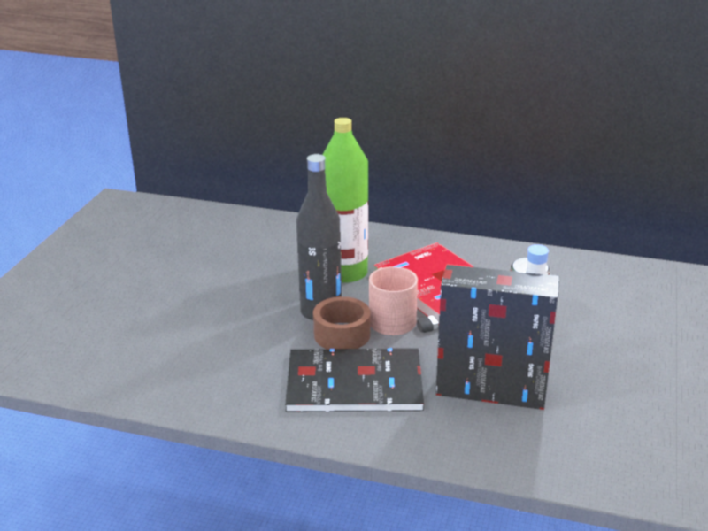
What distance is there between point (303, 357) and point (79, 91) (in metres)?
3.66

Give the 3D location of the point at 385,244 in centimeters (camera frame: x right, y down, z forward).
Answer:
(6.4, -4.2, 193.1)

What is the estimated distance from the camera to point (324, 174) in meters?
1.58

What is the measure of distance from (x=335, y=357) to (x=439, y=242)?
0.46 metres

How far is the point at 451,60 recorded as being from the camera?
1948 millimetres

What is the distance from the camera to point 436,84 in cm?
198.3

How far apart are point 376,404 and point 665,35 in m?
0.92

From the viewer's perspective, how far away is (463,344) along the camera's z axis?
1.45m

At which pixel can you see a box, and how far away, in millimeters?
(496, 335), 1428 millimeters

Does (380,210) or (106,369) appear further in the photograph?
(380,210)

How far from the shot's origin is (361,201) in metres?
1.73

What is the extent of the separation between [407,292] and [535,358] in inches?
10.95

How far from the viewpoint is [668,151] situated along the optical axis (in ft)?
6.28

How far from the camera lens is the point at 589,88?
1896 mm

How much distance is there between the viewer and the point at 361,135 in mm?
2092

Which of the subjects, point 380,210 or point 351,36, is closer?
point 351,36

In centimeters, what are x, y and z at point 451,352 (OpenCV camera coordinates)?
(15.1, 13.4, 146.2)

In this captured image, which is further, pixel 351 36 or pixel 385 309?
pixel 351 36
